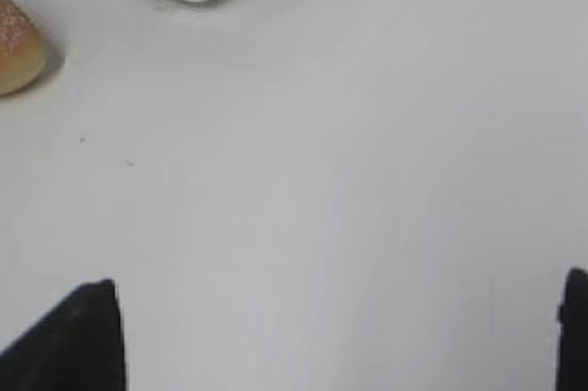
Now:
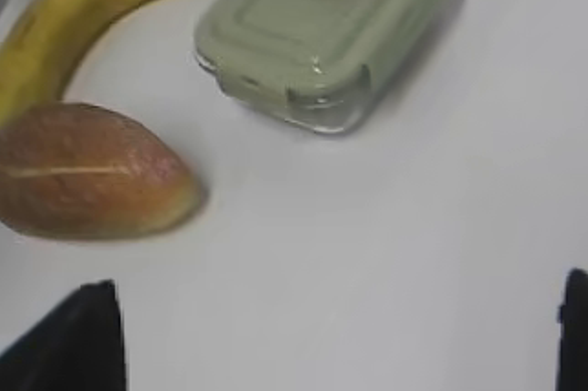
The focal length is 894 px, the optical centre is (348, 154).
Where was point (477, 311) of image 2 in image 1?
[337, 180]
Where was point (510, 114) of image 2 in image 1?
out of view
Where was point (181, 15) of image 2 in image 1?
out of view
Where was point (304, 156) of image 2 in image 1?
[166, 26]
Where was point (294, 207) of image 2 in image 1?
[154, 76]
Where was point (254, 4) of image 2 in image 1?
out of view
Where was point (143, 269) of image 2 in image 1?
out of view
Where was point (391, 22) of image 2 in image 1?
out of view
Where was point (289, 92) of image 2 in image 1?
out of view
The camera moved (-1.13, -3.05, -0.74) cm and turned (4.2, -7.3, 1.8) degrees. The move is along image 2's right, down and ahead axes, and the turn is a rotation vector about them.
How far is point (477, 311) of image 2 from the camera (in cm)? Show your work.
Match in image 1: (337, 180)
Lens distortion: small
Corrected for the turn = (337, 180) rotated by (-4.2, 7.3, -1.8) degrees = (453, 245)
Parallax in y = 245 − 311 = -66 px
Pixels from centre = 245 − 154 = 91 px
Depth = (focal length × move down − pixels from centre × move ahead) / parallax = (894 × (-3.05) − 91 × (-0.74)) / (-66) = (-2726.7 − (-67.34)) / (-66) = -2659.36 / (-66) = 40.3 cm
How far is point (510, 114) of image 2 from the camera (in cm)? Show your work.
Match in image 1: out of view, so can't triangulate
Depth by eye ≈ 47.3 cm
